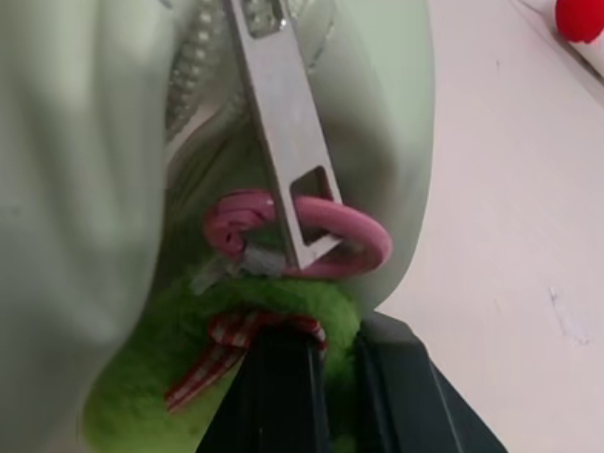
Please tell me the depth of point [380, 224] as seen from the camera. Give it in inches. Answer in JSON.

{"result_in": 3.4}

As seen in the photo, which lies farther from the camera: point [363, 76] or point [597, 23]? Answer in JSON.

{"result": "point [597, 23]"}

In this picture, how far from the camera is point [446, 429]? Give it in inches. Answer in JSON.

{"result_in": 2.7}

